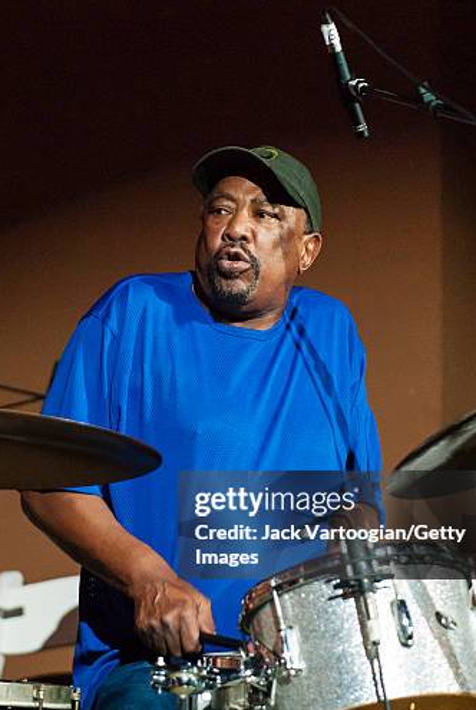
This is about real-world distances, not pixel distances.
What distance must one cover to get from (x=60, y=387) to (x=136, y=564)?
72 centimetres

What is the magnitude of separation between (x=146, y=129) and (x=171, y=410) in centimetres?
212

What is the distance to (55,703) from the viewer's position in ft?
15.0

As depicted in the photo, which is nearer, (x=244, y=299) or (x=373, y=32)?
(x=244, y=299)

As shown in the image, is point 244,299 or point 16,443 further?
point 244,299

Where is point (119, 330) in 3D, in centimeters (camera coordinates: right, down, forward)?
(-24, -5, 566)

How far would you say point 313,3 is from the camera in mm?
7676

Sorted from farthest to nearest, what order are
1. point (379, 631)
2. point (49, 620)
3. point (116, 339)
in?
point (49, 620), point (116, 339), point (379, 631)

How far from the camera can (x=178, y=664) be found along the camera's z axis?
404cm

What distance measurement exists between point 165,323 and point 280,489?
1.47ft

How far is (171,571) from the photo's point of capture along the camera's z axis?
15.5 ft

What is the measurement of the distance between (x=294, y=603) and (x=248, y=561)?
1.19m

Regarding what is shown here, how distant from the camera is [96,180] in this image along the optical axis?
7.52m

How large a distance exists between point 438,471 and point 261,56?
331cm

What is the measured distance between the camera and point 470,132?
7672 millimetres

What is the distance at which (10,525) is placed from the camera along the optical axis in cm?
718

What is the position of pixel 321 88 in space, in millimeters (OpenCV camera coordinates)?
(228, -725, 7666)

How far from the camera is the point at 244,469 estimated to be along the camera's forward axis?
5557mm

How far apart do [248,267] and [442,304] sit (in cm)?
177

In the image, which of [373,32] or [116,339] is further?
[373,32]

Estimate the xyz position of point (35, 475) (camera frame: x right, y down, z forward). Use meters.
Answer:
(-0.34, 0.20, 4.73)

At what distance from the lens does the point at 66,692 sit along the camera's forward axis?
4.63 metres

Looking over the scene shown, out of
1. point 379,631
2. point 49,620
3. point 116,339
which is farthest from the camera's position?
point 49,620
